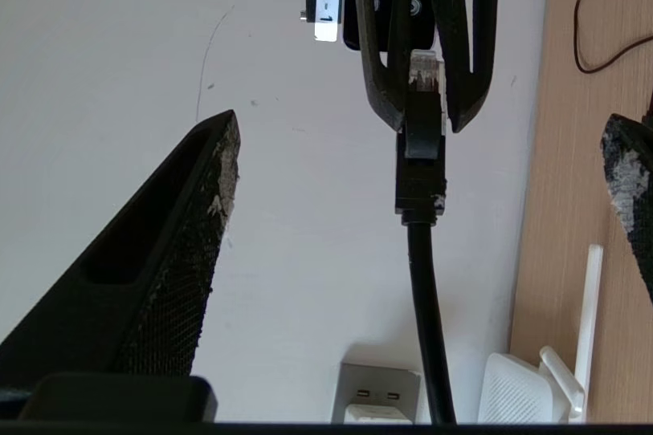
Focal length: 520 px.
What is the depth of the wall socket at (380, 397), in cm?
54.5
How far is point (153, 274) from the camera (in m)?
0.074
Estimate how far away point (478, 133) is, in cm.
61.3
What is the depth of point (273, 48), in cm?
57.6
